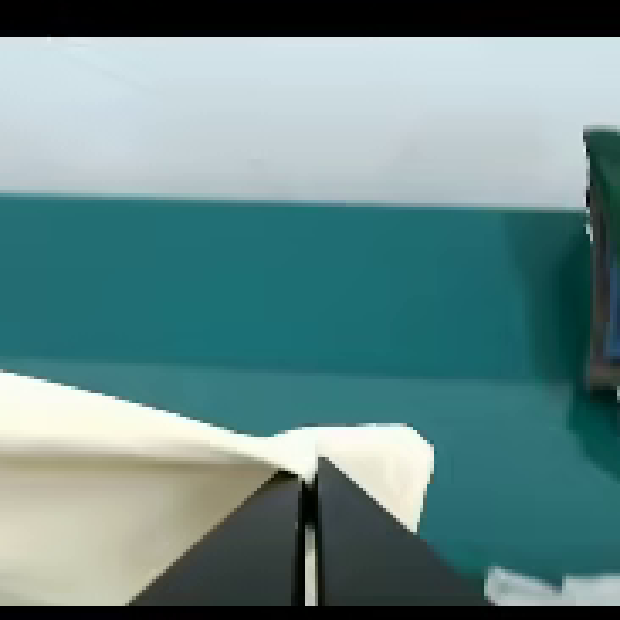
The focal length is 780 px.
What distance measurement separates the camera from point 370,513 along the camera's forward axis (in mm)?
132

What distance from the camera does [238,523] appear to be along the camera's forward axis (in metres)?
0.126

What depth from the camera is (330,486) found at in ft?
0.482

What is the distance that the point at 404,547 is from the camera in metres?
0.119

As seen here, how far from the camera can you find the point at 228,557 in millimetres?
115

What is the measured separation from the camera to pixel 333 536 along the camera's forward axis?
0.416ft
